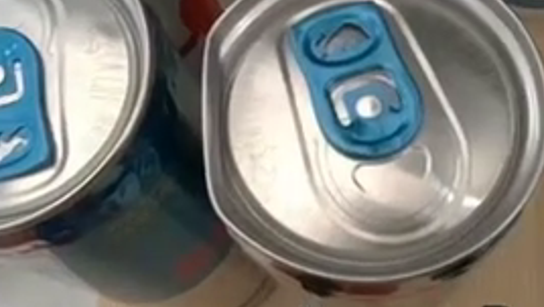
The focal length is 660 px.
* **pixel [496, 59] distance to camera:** 3.8 inches
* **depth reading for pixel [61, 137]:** 4.0 inches
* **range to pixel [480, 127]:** 3.6 inches
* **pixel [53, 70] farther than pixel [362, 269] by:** 0.8 inches
